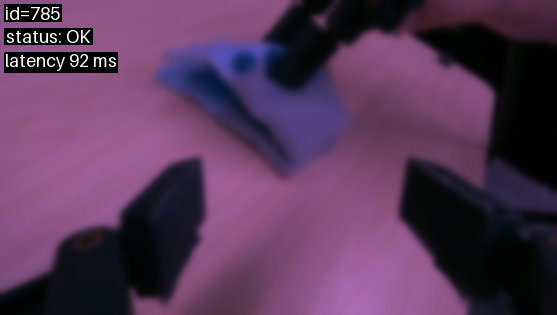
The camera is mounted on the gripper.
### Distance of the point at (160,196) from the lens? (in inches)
2.8

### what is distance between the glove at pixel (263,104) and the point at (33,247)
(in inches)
4.9

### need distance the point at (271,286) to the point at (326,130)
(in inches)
3.8

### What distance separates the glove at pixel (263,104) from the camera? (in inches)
6.5

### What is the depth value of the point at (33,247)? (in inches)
4.6

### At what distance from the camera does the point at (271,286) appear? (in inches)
5.4

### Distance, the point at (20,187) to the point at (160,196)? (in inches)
4.2

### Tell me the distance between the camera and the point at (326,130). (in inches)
7.1

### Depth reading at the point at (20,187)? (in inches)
5.1

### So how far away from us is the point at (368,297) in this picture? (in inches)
5.9

